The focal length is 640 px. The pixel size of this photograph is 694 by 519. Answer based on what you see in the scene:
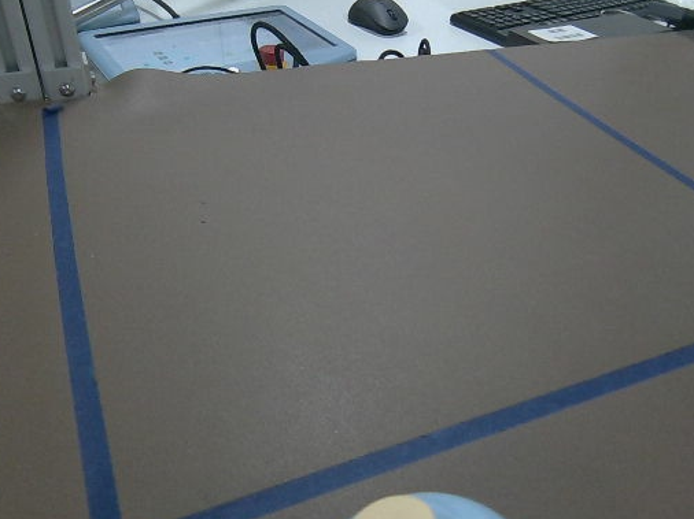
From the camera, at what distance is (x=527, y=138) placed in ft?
1.510

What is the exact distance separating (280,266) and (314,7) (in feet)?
2.528

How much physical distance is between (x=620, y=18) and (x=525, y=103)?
1.720 feet

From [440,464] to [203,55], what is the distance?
0.638 metres

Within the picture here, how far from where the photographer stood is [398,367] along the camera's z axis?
0.280m

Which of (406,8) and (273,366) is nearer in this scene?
(273,366)

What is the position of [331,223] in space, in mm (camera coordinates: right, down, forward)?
(-9, -21, 368)

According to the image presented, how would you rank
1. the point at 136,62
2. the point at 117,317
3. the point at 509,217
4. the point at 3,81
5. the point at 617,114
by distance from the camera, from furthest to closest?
the point at 136,62 > the point at 617,114 > the point at 3,81 > the point at 509,217 > the point at 117,317

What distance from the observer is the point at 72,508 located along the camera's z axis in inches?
8.86

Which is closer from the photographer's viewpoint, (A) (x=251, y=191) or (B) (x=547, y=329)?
(B) (x=547, y=329)

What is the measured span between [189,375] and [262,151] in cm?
20.0

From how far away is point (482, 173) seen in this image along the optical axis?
1.373 feet

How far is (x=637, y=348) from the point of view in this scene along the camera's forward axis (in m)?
0.293

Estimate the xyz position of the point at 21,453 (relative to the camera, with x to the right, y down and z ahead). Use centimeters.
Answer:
(-12.2, 7.3, 24.2)

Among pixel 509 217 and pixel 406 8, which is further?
pixel 406 8

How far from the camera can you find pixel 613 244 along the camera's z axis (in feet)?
1.180

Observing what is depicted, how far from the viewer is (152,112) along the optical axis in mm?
471

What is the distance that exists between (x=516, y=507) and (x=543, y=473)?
2.0 centimetres

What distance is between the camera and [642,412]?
263 mm

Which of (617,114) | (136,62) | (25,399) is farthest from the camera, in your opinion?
(136,62)

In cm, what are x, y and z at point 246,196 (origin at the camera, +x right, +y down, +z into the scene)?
(-6.0, -3.8, 38.7)

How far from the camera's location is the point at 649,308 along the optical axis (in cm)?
31.5

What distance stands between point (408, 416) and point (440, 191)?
0.181 metres
